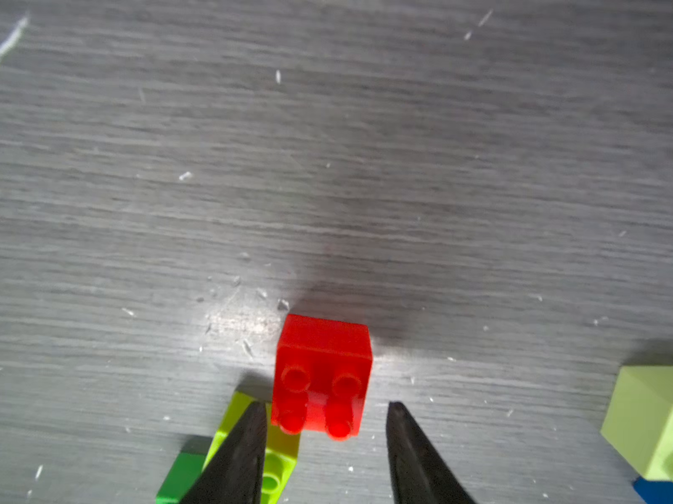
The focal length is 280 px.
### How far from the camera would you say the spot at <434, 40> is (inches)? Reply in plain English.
About 3.2 inches.

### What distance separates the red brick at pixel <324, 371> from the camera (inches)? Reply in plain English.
3.6 inches.

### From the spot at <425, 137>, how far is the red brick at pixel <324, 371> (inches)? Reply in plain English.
Somewhere around 3.0 inches.

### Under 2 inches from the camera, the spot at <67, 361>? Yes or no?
No

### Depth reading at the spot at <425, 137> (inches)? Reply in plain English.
Roughly 3.5 inches from the viewpoint.

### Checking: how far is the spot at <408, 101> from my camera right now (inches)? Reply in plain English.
3.4 inches, roughly.

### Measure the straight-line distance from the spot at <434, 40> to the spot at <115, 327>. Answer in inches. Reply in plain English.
Close to 5.8 inches.

